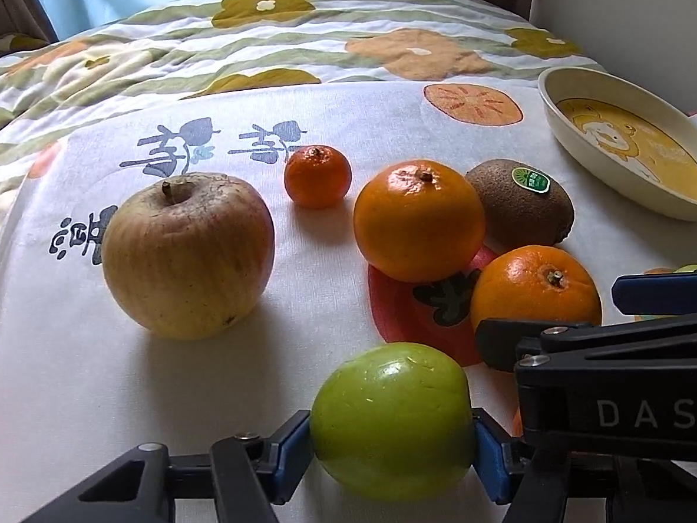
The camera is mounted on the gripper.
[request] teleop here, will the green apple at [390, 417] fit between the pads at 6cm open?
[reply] Yes
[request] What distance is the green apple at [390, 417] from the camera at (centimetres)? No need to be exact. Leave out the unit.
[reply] 12
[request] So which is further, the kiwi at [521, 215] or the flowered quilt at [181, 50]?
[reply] flowered quilt
